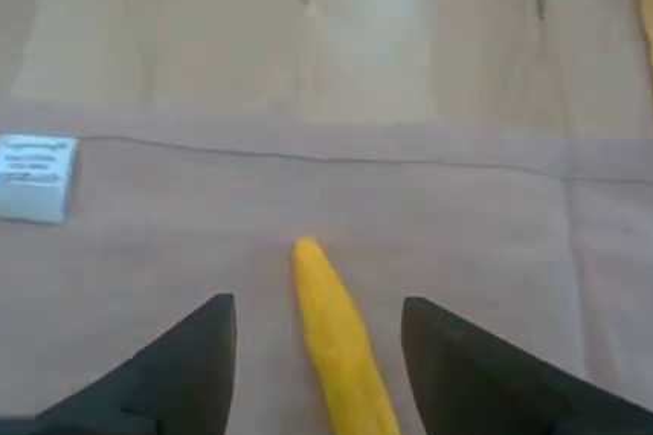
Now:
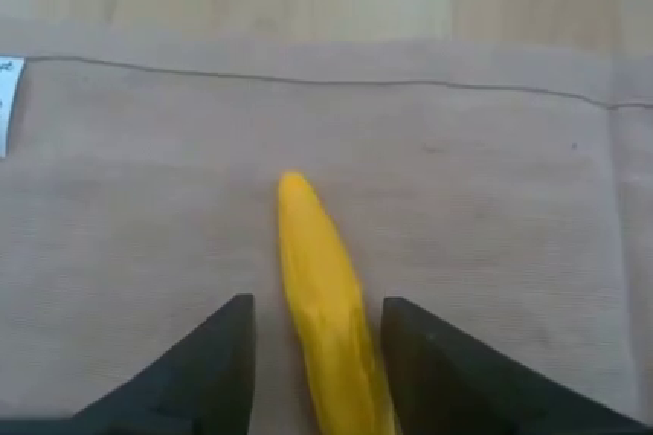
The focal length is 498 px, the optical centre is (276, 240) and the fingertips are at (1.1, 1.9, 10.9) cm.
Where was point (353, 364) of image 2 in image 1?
[368, 395]
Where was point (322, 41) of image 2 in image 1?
[328, 125]
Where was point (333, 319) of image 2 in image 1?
[347, 360]
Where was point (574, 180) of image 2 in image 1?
[538, 243]
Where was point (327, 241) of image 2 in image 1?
[338, 296]
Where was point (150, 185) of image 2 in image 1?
[186, 247]
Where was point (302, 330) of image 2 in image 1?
[321, 370]
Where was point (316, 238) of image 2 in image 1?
[329, 294]
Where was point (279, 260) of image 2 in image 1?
[298, 312]
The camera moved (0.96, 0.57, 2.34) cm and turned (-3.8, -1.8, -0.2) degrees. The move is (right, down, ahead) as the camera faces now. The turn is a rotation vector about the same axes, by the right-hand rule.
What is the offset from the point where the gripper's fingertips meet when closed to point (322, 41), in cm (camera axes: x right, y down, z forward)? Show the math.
In image 1: (328, 125)
Lens distortion: small
With the camera's turn undone = (328, 125) rotated by (3.8, 1.8, 0.2) degrees = (345, 89)
Parallax in y = 89 − 41 = 48 px
Pixels from centre = 89 − 240 = -151 px
Depth = (focal length × move down − pixels from centre × move ahead) / parallax = (498 × 0.57 − (-151) × 2.34) / 48 = (283.86 − (-353.34)) / 48 = 637.2 / 48 = 13.3 cm
Right of the camera = (x − centre x) × depth / focal length = (322 − 276) × 13.3 / 498 = 1.2 cm
Down from the camera = (y − centre y) × depth / focal length = (41 − 240) × 13.3 / 498 = -5.3 cm
Offset = (right, down, depth) − fingertips = (1.2, -5.3, 13.3) − (1.1, 1.9, 10.9) = (0.1, -7.2, 2.4) cm
Is that point where the fingertips would close? no
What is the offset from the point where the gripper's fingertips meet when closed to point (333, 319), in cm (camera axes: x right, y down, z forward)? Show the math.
In image 1: (347, 360)
Lens distortion: small
With the camera's turn undone = (347, 360) rotated by (3.8, 1.8, 0.2) degrees = (362, 326)
Parallax in x = 362 − 333 = 29 px
Pixels from centre = 362 − 276 = 86 px
Depth = (focal length × move right − pixels from centre × move ahead) / parallax = (498 × 0.96 − 86 × 2.34) / 29 = (478.08 − 201.24) / 29 = 276.84 / 29 = 9.5 cm
Right of the camera = (x − centre x) × depth / focal length = (333 − 276) × 9.5 / 498 = 1.1 cm
Down from the camera = (y − centre y) × depth / focal length = (319 − 240) × 9.5 / 498 = 1.5 cm
Offset = (right, down, depth) − fingertips = (1.1, 1.5, 9.5) − (1.1, 1.9, 10.9) = (0.0, -0.4, -1.4) cm
Is that point where the fingertips would close? yes
